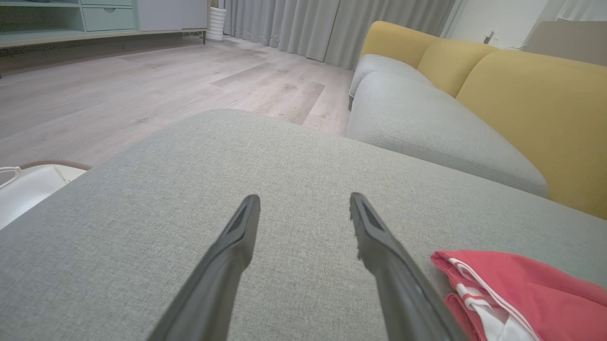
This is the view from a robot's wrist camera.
depth difference (pixel x=51, y=31 farther than pixel x=294, y=168): 37.7 inches
nearer to lens (pixel x=171, y=25 / pixel x=305, y=193): Pixel x=305, y=193
pixel x=134, y=51 depth value: 72.9 inches
